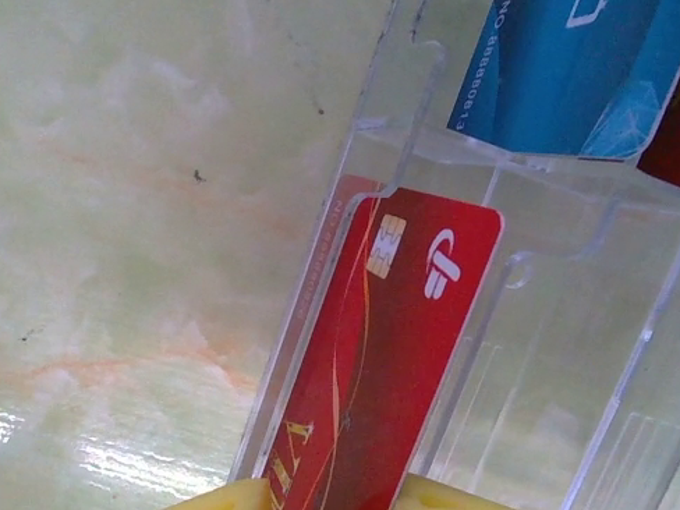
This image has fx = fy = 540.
The camera is separated from pixel <238, 418> by 0.129 m.
The blue card near <592, 36> sits 0.090 m from the camera.
The straight-line distance between the red credit card near <392, 357> and the blue card near <592, 36> is 0.061 m.
Pixel <446, 38> and pixel <238, 418> sit about 0.100 m from each other.
The red credit card near <392, 357> appears at a camera distance of 0.081 m.
Pixel <390, 42> lies at a distance from pixel <78, 170> of about 0.073 m.
The estimated depth of pixel <446, 38> from the camera is 0.122 m.
